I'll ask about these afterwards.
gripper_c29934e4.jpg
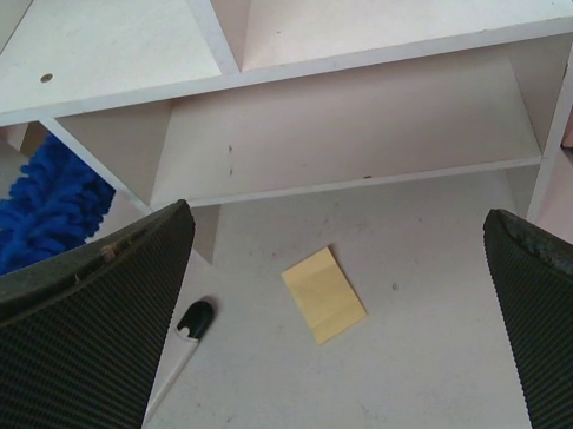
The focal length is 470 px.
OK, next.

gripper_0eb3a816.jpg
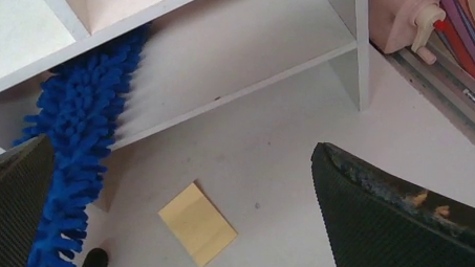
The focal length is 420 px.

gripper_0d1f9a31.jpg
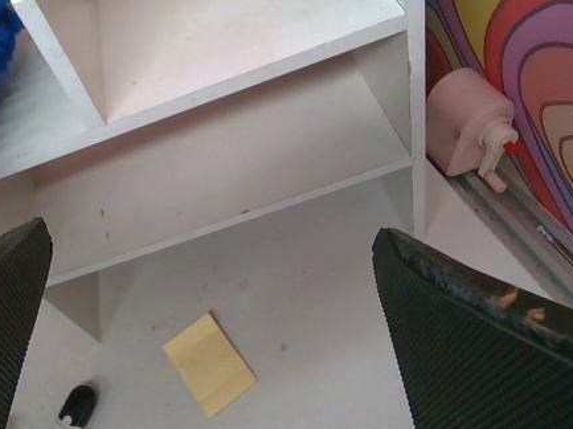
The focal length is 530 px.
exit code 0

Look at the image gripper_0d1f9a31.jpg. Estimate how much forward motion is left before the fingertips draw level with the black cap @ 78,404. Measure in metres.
Approx. 0.05 metres.
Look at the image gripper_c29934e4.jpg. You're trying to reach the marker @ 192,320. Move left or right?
Looks like left.
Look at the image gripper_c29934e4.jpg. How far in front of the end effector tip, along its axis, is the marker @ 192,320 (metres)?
0.08 metres forward.
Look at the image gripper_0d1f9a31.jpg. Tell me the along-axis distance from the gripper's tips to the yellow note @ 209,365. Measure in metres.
0.08 metres from the fingertips.
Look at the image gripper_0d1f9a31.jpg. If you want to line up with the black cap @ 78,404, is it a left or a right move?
Left, I think.
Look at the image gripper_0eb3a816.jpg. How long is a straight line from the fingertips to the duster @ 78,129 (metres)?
The fingertips are 0.23 metres from the duster @ 78,129.
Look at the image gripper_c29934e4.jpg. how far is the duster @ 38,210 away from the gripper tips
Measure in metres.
Around 0.27 metres to the duster @ 38,210.
